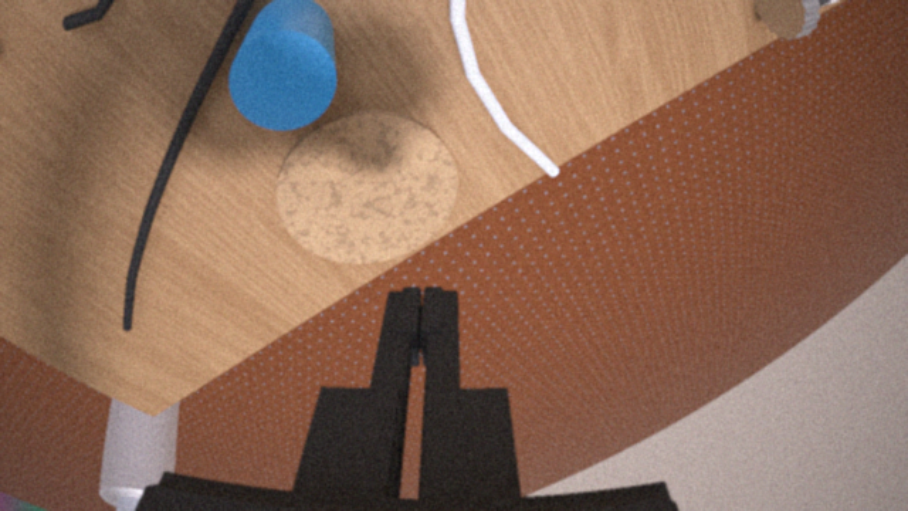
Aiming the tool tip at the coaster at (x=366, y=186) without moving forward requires 3.0 cm left and 1.2 cm up.
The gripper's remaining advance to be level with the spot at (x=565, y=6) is 8.1 cm.
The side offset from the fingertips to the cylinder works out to 3.9 cm left.
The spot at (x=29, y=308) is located 26.1 cm from the end effector's fingertips.
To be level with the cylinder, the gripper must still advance 0.9 cm.
